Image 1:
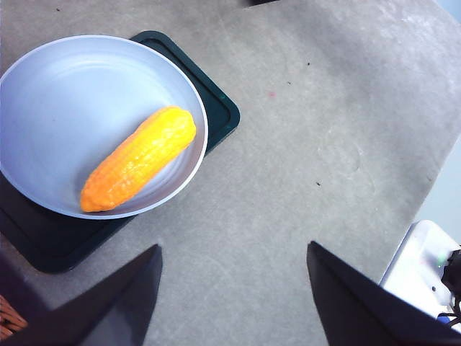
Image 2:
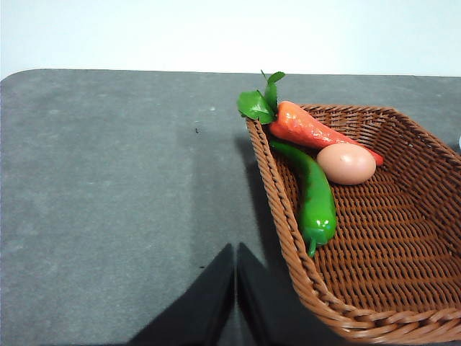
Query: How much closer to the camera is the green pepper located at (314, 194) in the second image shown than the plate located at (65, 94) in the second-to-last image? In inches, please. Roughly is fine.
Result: 2
